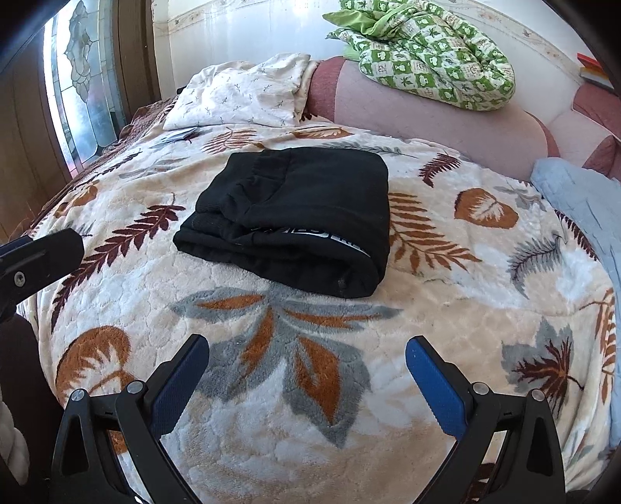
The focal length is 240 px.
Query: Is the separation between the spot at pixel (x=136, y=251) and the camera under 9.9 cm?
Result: No.
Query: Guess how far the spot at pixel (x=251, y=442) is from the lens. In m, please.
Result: It's 0.109 m away.
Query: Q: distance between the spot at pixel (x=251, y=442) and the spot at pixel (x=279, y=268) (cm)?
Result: Close to 12.6 cm.
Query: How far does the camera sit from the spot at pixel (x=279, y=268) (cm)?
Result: The camera is 18.4 cm from the spot at pixel (x=279, y=268).
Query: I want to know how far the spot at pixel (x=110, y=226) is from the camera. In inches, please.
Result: Close to 8.7 in.
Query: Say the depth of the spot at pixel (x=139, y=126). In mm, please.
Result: About 525 mm.
